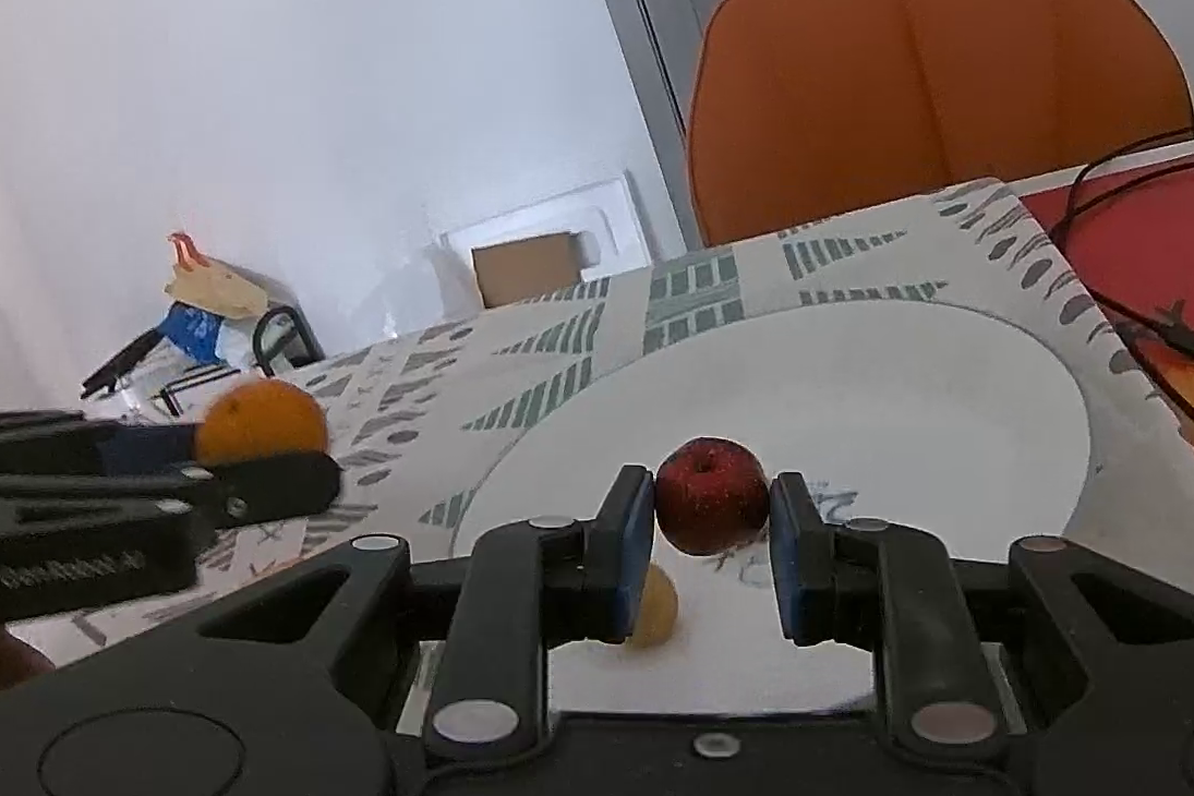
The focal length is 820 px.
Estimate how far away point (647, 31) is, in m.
1.62
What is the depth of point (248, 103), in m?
1.69
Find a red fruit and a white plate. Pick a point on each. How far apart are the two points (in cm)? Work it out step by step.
Red fruit: pixel (708, 485), depth ≈ 12.9 cm
White plate: pixel (920, 417), depth ≈ 27.6 cm
Difference in the image plane ≈ 7.3 cm
Depth difference = 27.6 - 12.9 = 14.7 cm
Straight-line distance = sqrt(difference in the image plane^2 + depth difference^2) = sqrt(7.3^2 + 14.7^2) = 16.4 cm
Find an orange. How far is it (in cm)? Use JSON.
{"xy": [260, 417], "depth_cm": 20.4}
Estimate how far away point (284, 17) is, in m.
1.61
